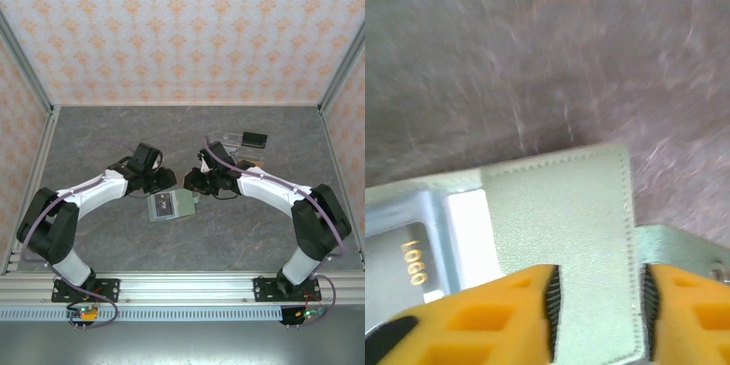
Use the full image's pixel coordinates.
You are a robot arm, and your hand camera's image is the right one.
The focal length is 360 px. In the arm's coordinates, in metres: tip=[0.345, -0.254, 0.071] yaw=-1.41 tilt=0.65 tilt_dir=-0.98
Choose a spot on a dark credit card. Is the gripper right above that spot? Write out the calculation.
Dark credit card: at (367, 267)
Going straight down, the gripper lands at: (524, 219)
Offset right in the picture: about -0.052 m
Offset up in the picture: about -0.003 m
Picture right, in the arm's axes = (cos(yaw), sin(yaw)) = (cos(-1.41), sin(-1.41)) = (0.160, -0.987)
Picture up, in the arm's axes = (-sin(yaw), cos(yaw)) = (0.987, 0.160)
Move = offset right * picture right + offset up * picture up = -0.052 * (0.160, -0.987) + (-0.003) * (0.987, 0.160) = (-0.011, 0.051) m
New position = tip + move = (0.345, -0.254) + (-0.011, 0.051) = (0.334, -0.203) m
Distance to move = sqrt((-0.011)^2 + 0.051^2) = 0.052 m
Lined up (within 0.02 m)? 0.052 >= 0.02, so no
